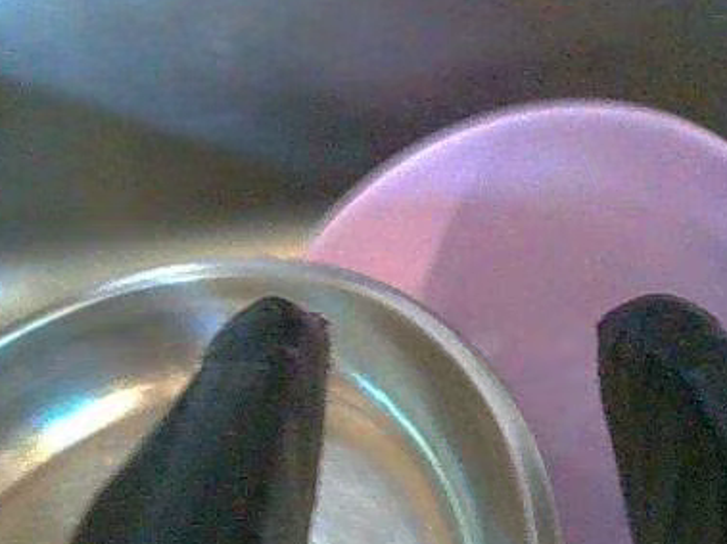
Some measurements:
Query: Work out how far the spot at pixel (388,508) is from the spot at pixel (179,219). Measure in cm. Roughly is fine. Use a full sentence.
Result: The straight-line distance between the spot at pixel (388,508) and the spot at pixel (179,219) is 16cm.
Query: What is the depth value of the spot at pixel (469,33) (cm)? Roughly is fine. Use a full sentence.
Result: The z-distance from the camera to the spot at pixel (469,33) is 22cm.
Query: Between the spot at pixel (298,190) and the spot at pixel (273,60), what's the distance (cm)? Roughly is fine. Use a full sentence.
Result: The direct distance between the spot at pixel (298,190) and the spot at pixel (273,60) works out to 5cm.
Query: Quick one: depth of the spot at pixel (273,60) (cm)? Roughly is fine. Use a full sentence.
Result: In this image, the depth of the spot at pixel (273,60) is roughly 23cm.
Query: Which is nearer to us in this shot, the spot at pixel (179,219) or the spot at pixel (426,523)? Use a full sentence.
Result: Between the spot at pixel (179,219) and the spot at pixel (426,523), the one that comes first in depth is the spot at pixel (426,523).
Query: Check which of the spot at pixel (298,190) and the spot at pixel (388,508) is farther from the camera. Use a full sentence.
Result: Looking at the spot at pixel (298,190) and the spot at pixel (388,508), the one further back is the spot at pixel (298,190).
